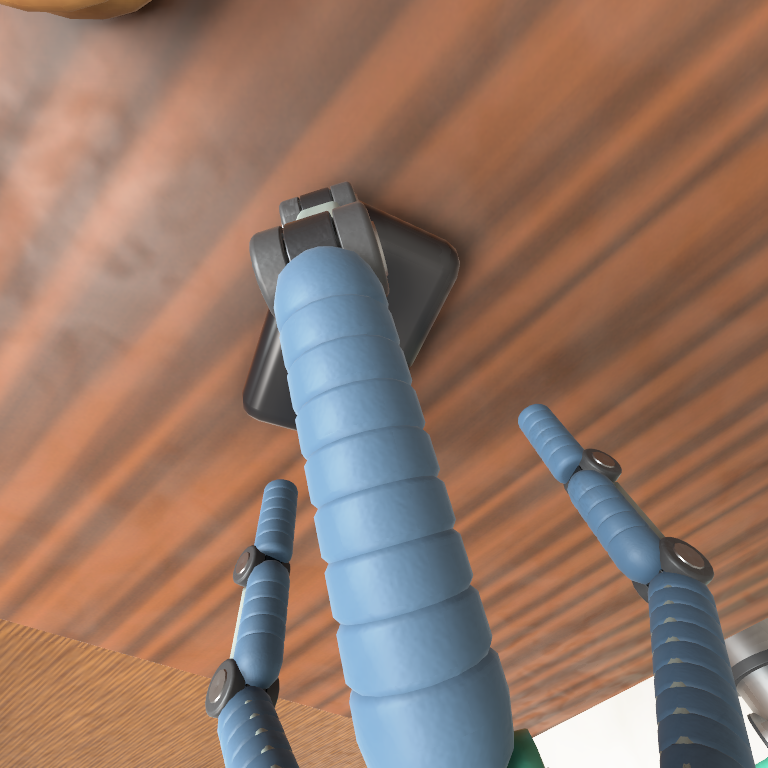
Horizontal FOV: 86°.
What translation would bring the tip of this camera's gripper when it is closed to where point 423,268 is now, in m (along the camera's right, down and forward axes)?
(0.015, -0.050, -0.013)

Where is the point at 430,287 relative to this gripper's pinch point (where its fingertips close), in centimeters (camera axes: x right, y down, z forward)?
(1.8, -4.3, -0.9)

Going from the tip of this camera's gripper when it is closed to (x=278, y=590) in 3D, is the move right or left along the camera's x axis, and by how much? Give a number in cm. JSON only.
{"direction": "left", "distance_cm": 3.9}

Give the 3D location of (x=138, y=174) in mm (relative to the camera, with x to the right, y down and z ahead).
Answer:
(-93, -79, 155)

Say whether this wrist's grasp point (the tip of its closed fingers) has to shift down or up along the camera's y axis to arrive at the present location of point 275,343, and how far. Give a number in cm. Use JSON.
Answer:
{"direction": "up", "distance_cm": 2.1}

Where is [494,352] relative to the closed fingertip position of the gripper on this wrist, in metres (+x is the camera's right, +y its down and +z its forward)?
(0.057, -0.020, 0.037)

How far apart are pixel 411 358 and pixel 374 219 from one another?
0.062 m

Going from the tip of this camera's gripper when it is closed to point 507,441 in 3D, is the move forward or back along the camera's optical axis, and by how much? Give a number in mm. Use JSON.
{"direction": "forward", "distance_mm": 69}

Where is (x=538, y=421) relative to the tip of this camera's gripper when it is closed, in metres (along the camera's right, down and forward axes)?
(0.067, 0.013, 0.003)

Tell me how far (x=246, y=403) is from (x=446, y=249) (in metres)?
0.111

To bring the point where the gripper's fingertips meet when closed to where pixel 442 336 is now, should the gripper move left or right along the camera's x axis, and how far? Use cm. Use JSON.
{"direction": "right", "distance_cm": 2.8}

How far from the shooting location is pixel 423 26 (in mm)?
143

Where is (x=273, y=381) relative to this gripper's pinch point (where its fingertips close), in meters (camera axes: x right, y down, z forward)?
(-0.050, -0.005, 0.004)

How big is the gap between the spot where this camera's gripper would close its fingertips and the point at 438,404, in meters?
0.058

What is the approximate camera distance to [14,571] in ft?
0.820

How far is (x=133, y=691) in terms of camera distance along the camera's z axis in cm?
168.8

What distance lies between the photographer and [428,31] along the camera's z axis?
14.4 centimetres

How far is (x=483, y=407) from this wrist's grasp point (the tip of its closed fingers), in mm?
78

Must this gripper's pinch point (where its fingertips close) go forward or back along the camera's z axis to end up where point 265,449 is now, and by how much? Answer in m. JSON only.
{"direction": "forward", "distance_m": 0.051}
